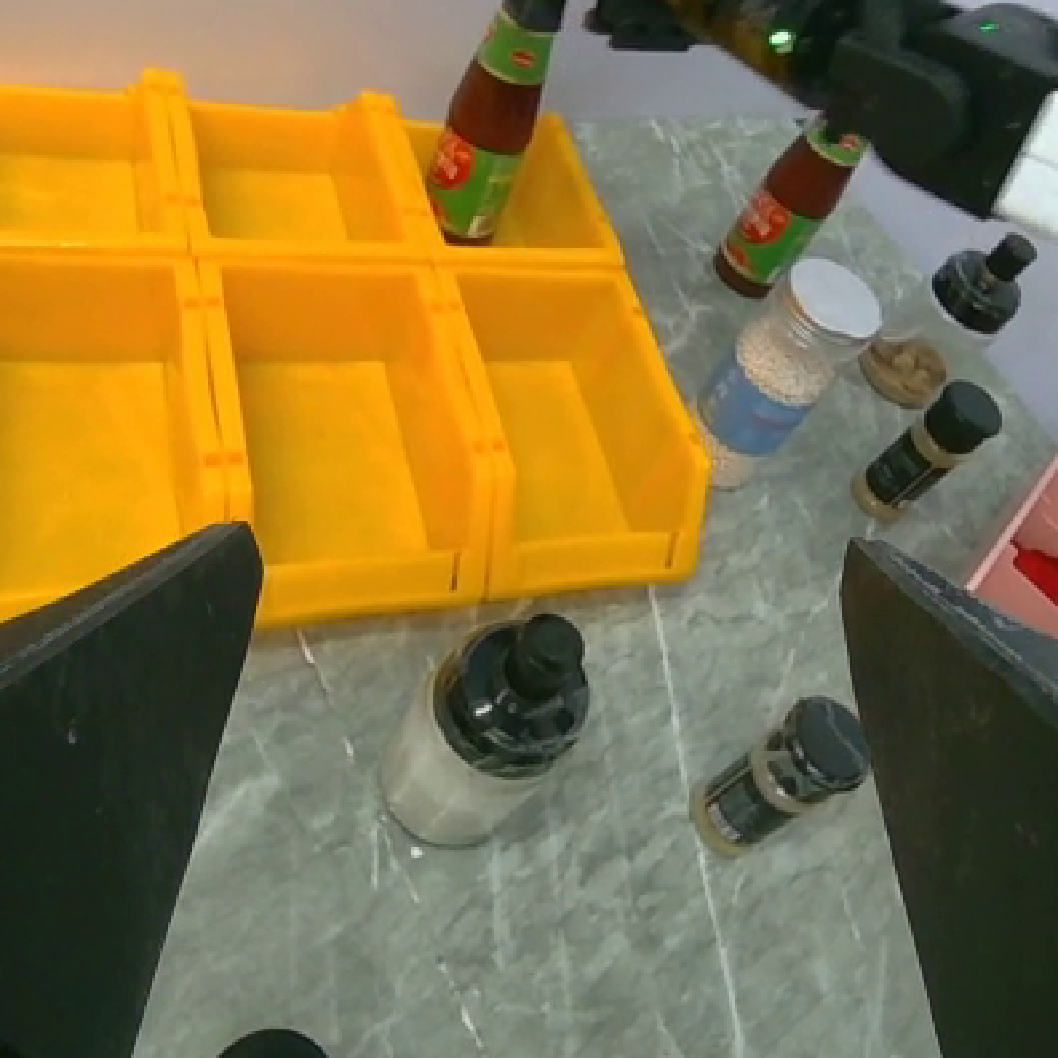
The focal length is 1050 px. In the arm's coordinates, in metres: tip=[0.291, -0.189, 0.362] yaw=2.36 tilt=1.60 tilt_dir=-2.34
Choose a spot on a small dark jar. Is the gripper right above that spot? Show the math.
Small dark jar: at (784, 773)
Where the gripper would land: (239, 1034)
Error right in the picture ≈ 0.194 m
Error up in the picture ≈ 0.100 m
Picture right, in the arm's axes = (cos(yaw), sin(yaw)) = (cos(2.36), sin(2.36)) = (-0.710, 0.704)
Picture up, in the arm's axes = (-sin(yaw), cos(yaw)) = (-0.704, -0.710)
Move = error right × picture right + error up × picture up = 0.194 × (-0.710, 0.704) + 0.100 × (-0.704, -0.710) = (-0.208, 0.066) m
New position = tip + move = (0.291, -0.189) + (-0.208, 0.066) = (0.083, -0.123) m
Length of the move = √((-0.208)² + 0.066²) = 0.218 m
Lined up (within 0.02 m)? 0.218 ≥ 0.02, so no
